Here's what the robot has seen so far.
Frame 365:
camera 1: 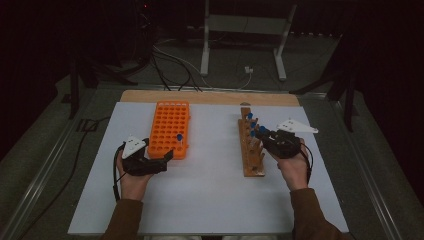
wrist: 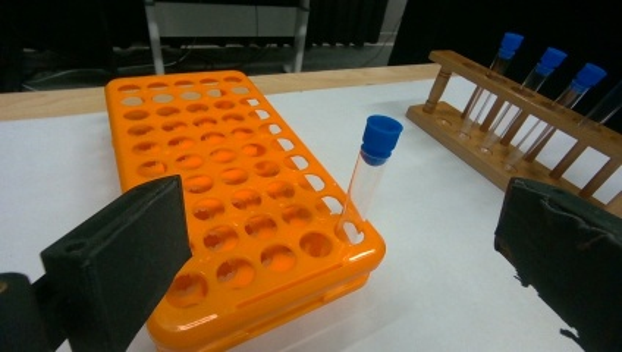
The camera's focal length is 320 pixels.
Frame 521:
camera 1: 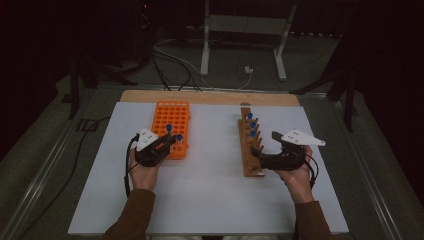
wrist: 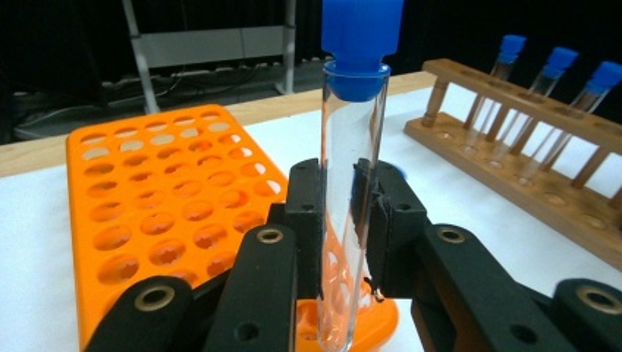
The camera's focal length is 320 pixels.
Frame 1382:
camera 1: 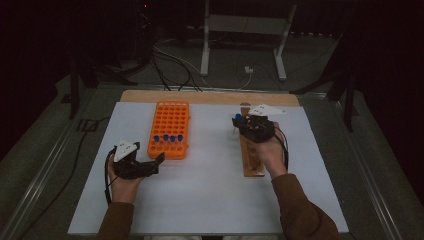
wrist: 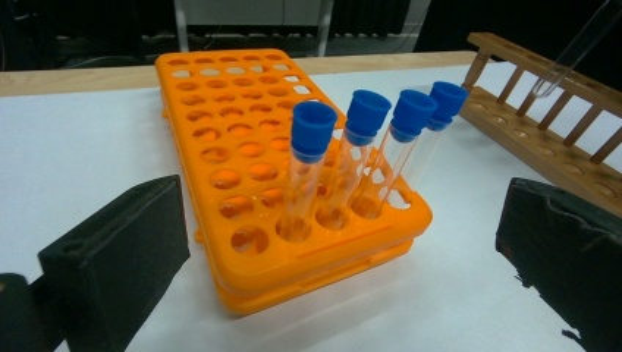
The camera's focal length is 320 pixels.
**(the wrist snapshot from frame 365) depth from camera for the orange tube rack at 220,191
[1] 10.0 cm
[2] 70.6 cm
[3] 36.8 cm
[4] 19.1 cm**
[4]

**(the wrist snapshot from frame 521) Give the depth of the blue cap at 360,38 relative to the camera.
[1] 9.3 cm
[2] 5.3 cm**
[2]

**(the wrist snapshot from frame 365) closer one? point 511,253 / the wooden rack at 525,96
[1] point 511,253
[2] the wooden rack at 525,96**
[1]

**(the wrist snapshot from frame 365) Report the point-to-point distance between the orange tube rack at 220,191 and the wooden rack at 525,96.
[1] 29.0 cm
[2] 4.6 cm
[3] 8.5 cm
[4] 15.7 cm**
[1]

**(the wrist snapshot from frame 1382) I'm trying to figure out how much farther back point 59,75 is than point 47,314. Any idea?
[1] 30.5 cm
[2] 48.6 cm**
[1]

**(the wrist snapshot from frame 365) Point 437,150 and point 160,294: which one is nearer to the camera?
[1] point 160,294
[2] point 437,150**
[1]

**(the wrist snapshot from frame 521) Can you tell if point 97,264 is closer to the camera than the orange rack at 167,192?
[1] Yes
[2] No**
[1]

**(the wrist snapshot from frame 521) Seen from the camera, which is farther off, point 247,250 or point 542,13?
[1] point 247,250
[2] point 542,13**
[2]

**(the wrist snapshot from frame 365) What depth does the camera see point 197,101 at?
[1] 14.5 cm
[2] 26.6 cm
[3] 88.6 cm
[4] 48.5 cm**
[2]

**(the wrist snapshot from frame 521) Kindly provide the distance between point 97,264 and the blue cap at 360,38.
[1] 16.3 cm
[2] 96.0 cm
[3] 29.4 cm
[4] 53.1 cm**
[1]

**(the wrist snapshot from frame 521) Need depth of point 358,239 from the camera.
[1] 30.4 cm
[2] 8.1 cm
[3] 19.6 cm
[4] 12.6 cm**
[2]

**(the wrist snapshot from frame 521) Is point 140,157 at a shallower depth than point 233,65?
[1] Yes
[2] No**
[1]

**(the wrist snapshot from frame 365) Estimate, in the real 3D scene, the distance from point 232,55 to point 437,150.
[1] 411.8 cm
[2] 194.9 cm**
[2]

